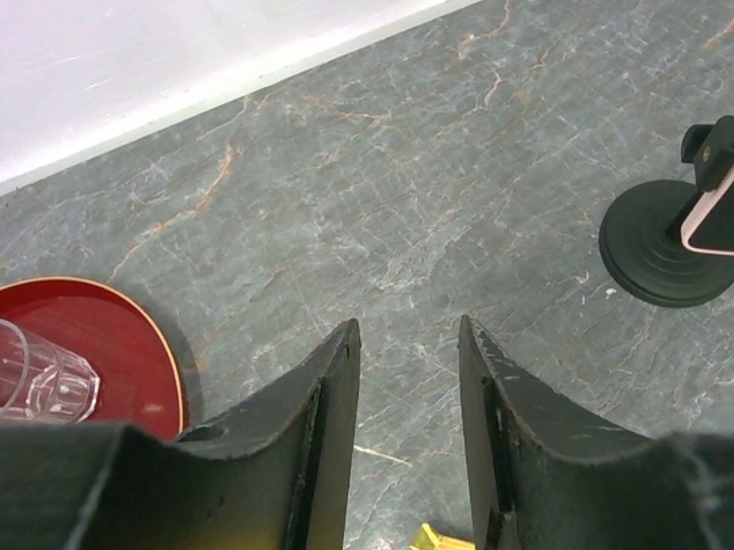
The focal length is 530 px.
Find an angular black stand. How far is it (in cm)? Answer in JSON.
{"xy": [643, 254], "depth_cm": 42.6}
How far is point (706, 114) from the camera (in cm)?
48.6
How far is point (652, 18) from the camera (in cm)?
53.7
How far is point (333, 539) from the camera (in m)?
0.10
